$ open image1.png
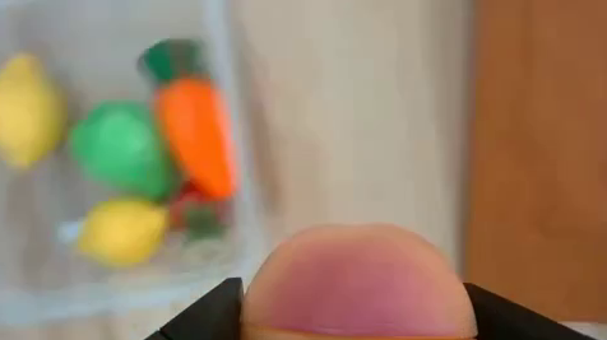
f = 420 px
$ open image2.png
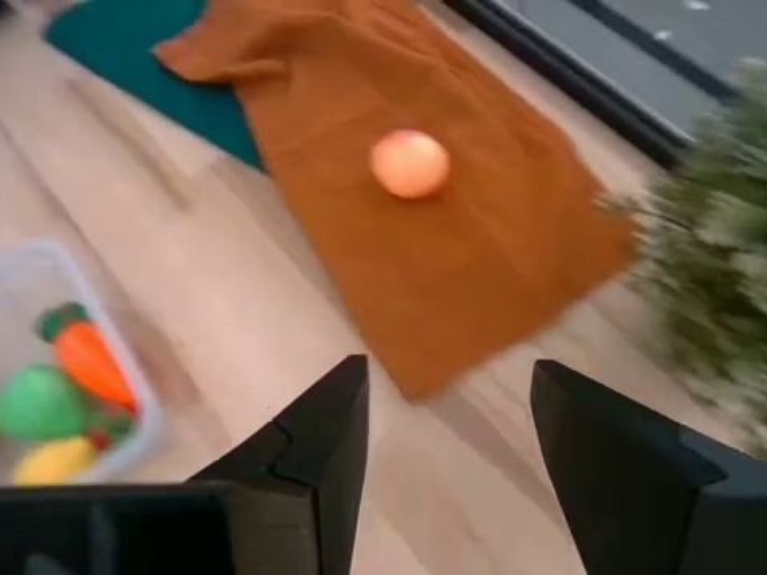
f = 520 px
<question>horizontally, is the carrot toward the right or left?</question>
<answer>Left</answer>
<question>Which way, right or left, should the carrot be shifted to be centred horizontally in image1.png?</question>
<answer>Right</answer>
